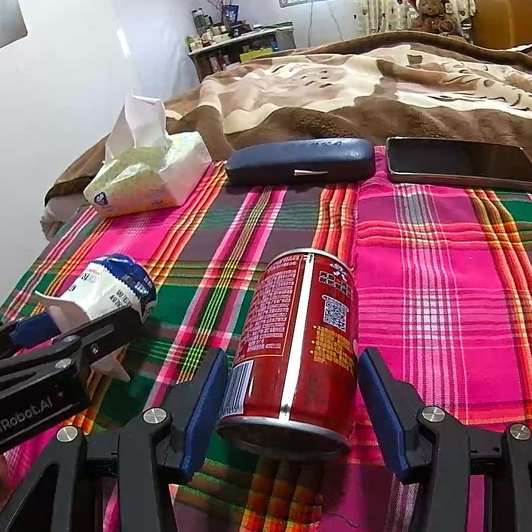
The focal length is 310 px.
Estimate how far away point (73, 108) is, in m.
1.083
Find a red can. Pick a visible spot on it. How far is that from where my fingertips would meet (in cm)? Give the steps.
Where the fingertips would meet: pixel (291, 365), depth ~ 12.9 cm
Red can: pixel (290, 398), depth ~ 9.5 cm
Ahead = object depth - fingertip depth = 9.5 - 12.9 = -3.4 cm
Right of the fingertips ~ -0.1 cm
Down from the fingertips ~ 0.1 cm
Straight-line distance = sqrt(ahead**2 + right**2 + down**2) = sqrt((-3.4)**2 + (-0.1)**2 + 0.1**2) = 3.4 cm
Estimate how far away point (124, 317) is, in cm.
14.5
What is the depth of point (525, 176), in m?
0.216
